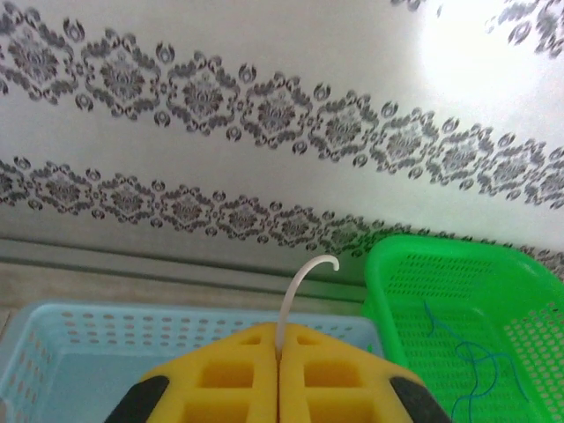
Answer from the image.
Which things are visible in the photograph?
The photograph shows a light blue basket, a green basket containing a thin blue strand, a pale strand held between yellow gripper fingers, and a wall with dark ornamental patterns.
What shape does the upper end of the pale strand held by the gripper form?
A curved hook
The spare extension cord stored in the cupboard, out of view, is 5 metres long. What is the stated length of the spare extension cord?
The spare extension cord is stated to be 5 metres long.
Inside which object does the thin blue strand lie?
The green basket
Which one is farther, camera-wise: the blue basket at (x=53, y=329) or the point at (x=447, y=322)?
point at (x=447, y=322)
